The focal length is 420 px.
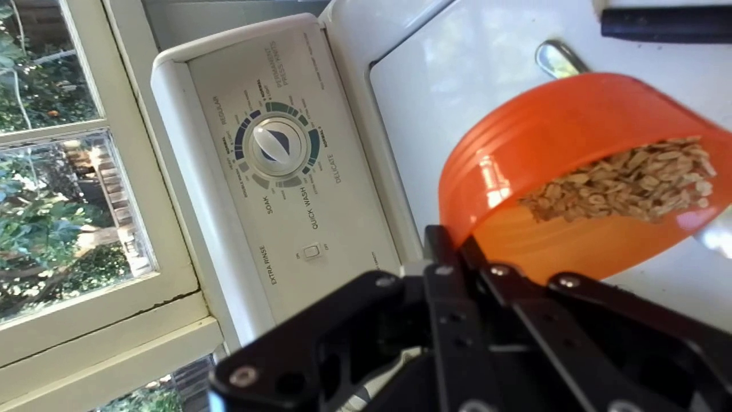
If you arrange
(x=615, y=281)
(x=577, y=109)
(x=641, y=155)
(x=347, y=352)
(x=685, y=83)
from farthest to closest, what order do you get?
(x=615, y=281) > (x=685, y=83) > (x=641, y=155) > (x=577, y=109) > (x=347, y=352)

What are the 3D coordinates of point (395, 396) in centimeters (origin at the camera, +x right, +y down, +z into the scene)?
(0.5, 3.7, 8.3)

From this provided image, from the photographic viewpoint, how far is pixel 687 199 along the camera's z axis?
6.19 inches

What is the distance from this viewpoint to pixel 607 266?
188 millimetres

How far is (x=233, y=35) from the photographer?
43.9 centimetres

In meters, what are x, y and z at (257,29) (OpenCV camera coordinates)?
(-0.118, -0.188, 0.443)

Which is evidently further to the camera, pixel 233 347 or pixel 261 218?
pixel 233 347

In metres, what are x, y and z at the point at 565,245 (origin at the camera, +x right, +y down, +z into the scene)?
(0.090, 0.017, 0.193)

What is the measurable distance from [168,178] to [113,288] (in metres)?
0.18

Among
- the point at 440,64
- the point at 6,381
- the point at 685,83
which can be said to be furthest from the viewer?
the point at 6,381

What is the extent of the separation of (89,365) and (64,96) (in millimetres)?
416

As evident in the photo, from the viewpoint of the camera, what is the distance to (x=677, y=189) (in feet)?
0.52

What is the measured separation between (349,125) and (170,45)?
0.40 m

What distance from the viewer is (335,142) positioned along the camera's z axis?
1.493 ft

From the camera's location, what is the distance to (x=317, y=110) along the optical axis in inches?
17.77

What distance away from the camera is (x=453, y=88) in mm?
353

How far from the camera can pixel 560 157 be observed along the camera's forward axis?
0.12 meters

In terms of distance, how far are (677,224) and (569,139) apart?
78mm

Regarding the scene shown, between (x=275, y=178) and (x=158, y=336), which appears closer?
(x=275, y=178)

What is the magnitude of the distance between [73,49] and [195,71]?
34.3 centimetres

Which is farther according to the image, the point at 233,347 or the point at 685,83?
the point at 233,347

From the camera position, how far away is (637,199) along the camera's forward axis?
16.5 centimetres

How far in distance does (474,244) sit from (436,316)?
0.06 meters
